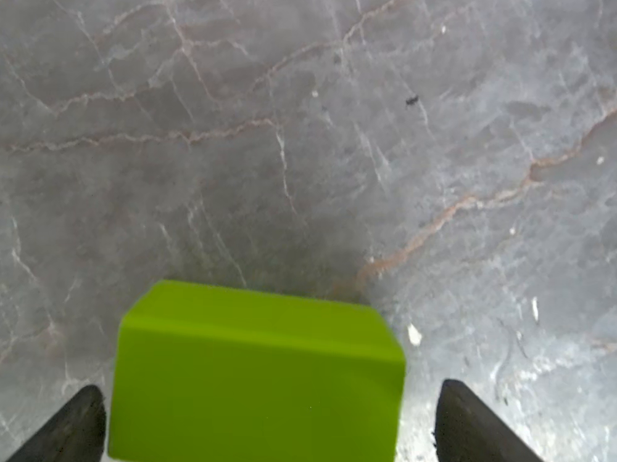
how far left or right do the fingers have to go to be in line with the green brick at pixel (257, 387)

Left: 0.1 inches

